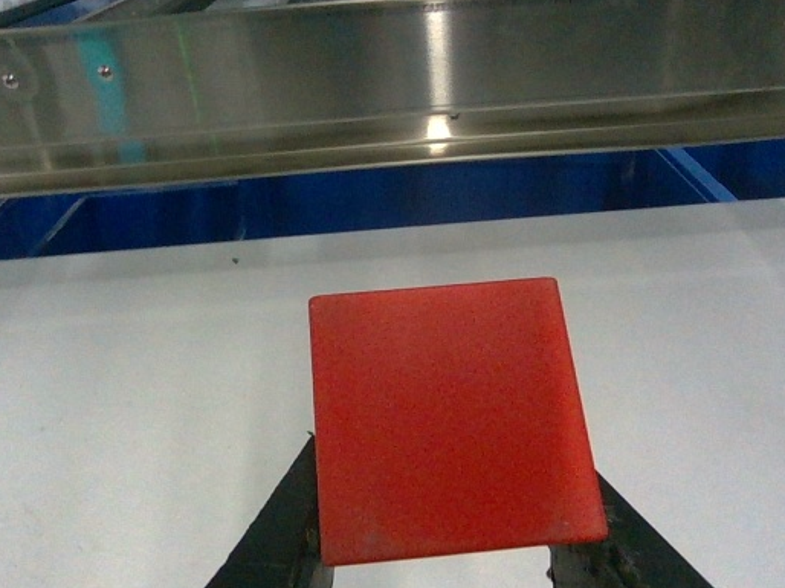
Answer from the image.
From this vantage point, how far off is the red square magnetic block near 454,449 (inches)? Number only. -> 2.9
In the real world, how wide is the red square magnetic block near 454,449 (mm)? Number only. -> 33
